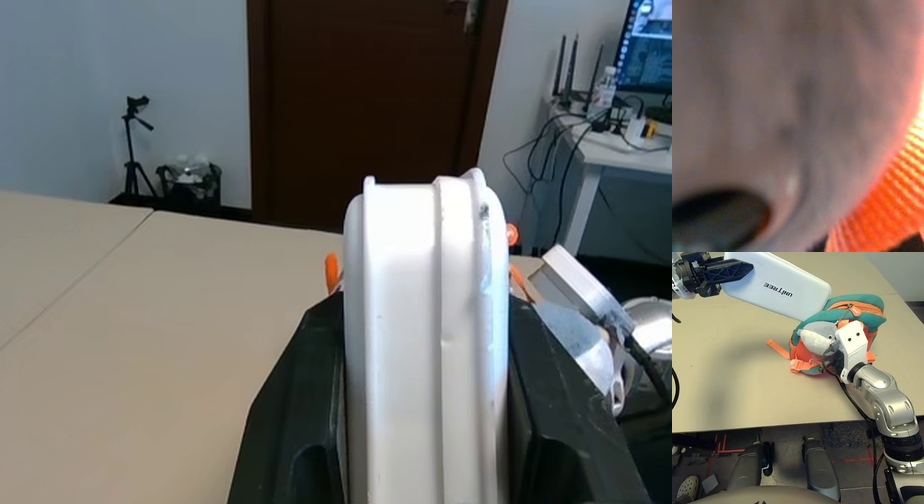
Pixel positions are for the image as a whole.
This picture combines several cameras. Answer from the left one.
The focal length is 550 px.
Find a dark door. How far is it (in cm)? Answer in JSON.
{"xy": [359, 77], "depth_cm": 221.0}
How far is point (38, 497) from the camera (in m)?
0.393
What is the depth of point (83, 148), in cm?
221.3
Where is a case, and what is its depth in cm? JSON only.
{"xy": [429, 373], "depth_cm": 9.4}
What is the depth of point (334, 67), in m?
2.196
